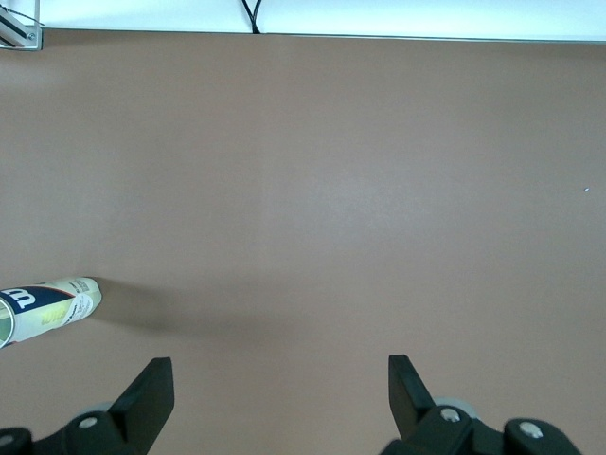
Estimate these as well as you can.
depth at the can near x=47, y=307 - 0.518 meters.
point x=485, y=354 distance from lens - 0.649 meters.
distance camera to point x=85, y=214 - 0.652 meters.
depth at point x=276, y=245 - 0.651 meters.
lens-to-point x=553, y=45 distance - 0.654 meters.
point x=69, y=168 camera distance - 0.653 meters.
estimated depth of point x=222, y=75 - 0.654 meters.
